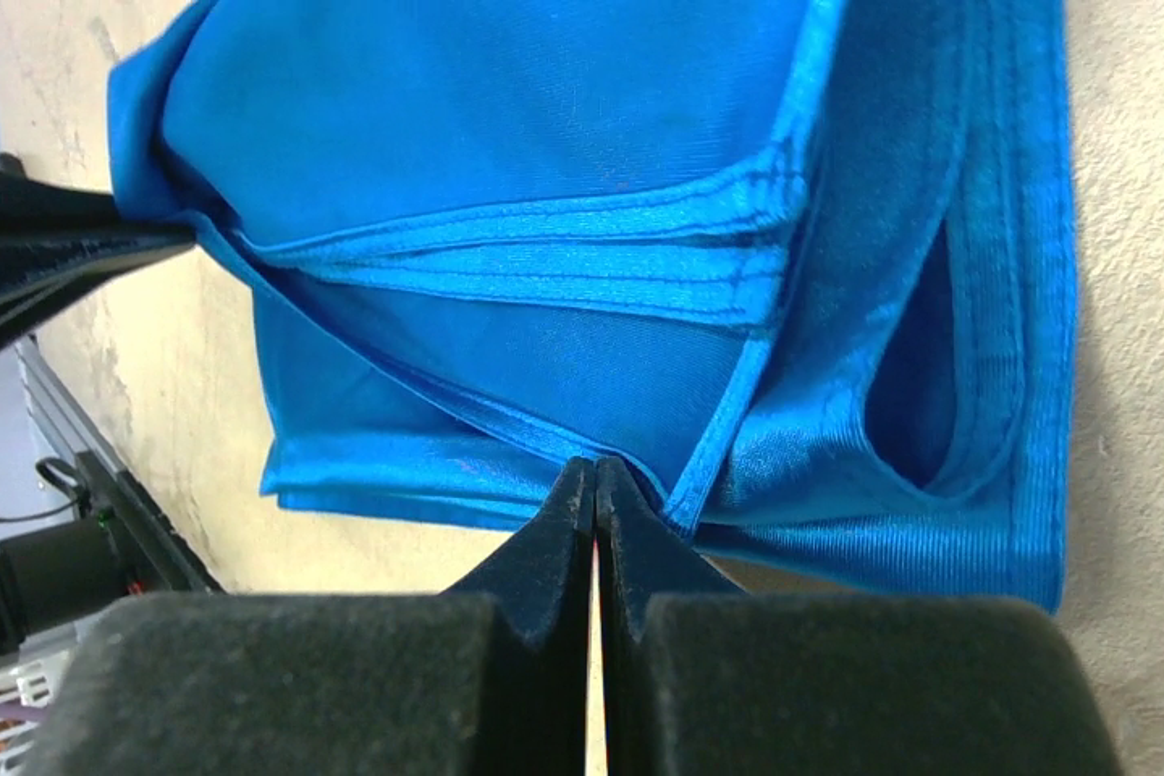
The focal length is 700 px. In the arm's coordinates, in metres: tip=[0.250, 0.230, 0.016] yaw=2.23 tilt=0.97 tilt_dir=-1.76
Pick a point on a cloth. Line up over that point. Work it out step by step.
Cloth: pixel (658, 233)
Going straight down, the gripper lands at: (602, 469)
Error right in the image ~ 0.015 m
Error up in the image ~ 0.049 m
Image right, in the arm's axes = (cos(yaw), sin(yaw)) = (cos(2.23), sin(2.23)) = (-0.612, 0.790)
Image up, in the arm's axes = (-sin(yaw), cos(yaw)) = (-0.790, -0.612)
Move = error right * image right + error up * image up = 0.015 * (-0.612, 0.790) + 0.049 * (-0.790, -0.612) = (-0.048, -0.018) m
Goal = tip + move = (0.250, 0.230) + (-0.048, -0.018) = (0.202, 0.212) m
Length of the move = sqrt((-0.048)**2 + (-0.018)**2) = 0.051 m
Lined up before the move (within 0.02 m)? 0.051 >= 0.02, so no
